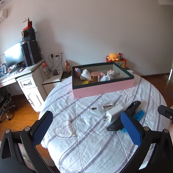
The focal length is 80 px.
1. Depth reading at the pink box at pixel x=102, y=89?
13.1 inches
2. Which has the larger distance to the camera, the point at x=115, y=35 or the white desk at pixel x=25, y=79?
the point at x=115, y=35
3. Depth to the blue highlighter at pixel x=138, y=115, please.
8.3 inches
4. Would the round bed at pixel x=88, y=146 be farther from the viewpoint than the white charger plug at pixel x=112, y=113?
nope
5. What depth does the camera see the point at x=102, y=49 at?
53.0 inches
